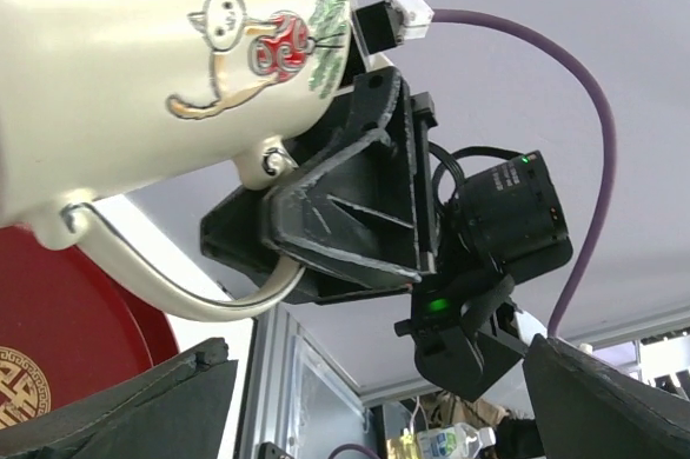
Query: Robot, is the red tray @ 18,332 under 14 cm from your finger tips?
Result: no
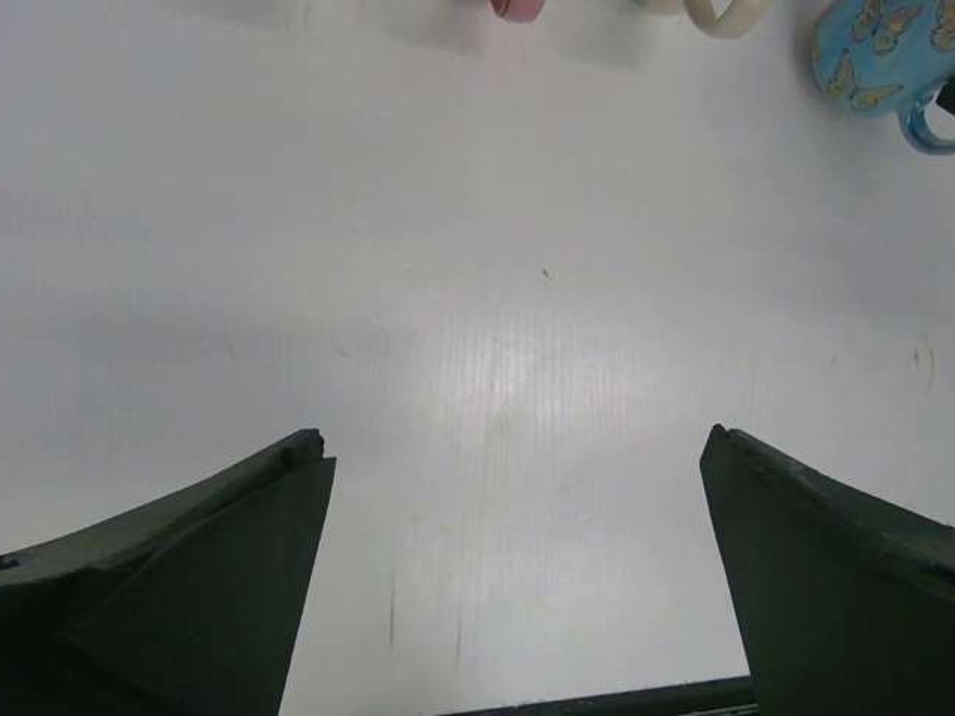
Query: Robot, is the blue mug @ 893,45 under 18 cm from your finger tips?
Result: no
